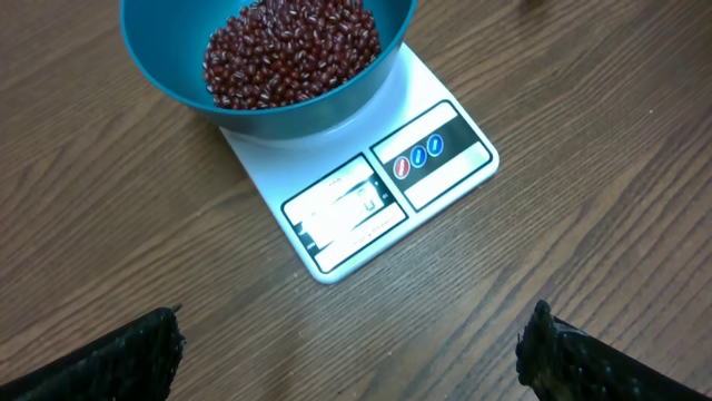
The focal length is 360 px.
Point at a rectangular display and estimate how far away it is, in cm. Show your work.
Position in the image: (345, 211)
Endpoints: (301, 241), (384, 184)
Apparent size = sqrt((384 - 301)**2 + (241 - 184)**2) = 101 px
True size ~ 6.7 cm
Depth = focal length * true size / apparent size = 360 * 6.7 / 101 = 23.9 cm
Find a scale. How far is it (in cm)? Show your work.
Position in the image: (354, 182)
Endpoints: (272, 210), (453, 96)
Apparent size = sqrt((453 - 272)**2 + (210 - 96)**2) = 214 px
True size ~ 15.3 cm
Depth = focal length * true size / apparent size = 360 * 15.3 / 214 = 25.7 cm
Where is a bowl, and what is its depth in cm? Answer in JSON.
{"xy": [169, 27], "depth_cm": 23.1}
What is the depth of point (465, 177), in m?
0.248
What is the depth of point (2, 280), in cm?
26.3
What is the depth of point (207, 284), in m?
0.251
